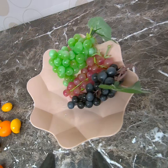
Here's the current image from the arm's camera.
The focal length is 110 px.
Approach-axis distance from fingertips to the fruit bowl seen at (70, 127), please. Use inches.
About 5.2 in

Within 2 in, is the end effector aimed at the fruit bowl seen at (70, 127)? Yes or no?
No

